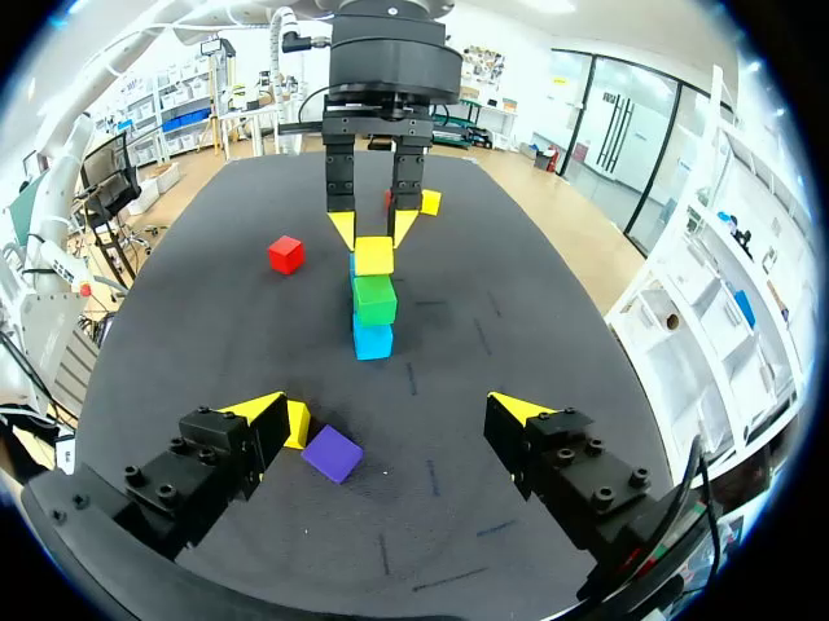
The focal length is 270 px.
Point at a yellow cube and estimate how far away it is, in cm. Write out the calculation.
Location: (372, 251)
Opposite edges: (355, 256), (393, 256)
Size in the image = 393 - 355 = 38 px
Real size ~ 3.0 cm
Distance from the camera = focal length * real size / size in the image = 270 * 3.0 / 38 = 21.3 cm
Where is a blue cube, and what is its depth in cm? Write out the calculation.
Location: (372, 342)
Opposite edges: (354, 337), (393, 337)
Size in the image = 393 - 354 = 39 px
Real size ~ 3.2 cm
Distance from the camera = focal length * real size / size in the image = 270 * 3.2 / 39 = 22.2 cm
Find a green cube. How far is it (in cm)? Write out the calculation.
Location: (376, 300)
Opposite edges: (375, 276), (375, 325)
Size in the image = 325 - 276 = 49 px
Real size ~ 4.0 cm
Distance from the camera = focal length * real size / size in the image = 270 * 4.0 / 49 = 22.0 cm
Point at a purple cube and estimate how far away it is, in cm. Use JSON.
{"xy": [332, 453], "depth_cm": 15.5}
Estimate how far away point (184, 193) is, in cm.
197.8
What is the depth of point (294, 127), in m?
0.146
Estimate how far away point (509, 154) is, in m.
3.707
